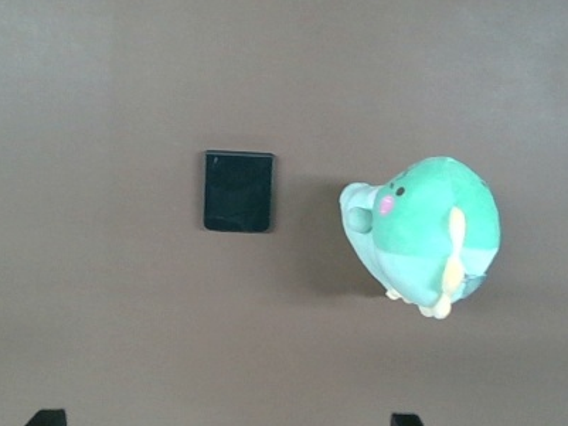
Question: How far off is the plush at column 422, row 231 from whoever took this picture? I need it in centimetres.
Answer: ~42.8cm

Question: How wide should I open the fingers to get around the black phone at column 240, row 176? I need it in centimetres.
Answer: ~7.2cm

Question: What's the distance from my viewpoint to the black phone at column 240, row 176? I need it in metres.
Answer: ~0.590m

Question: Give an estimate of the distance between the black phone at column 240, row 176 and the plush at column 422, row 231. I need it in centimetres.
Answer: ~22.9cm

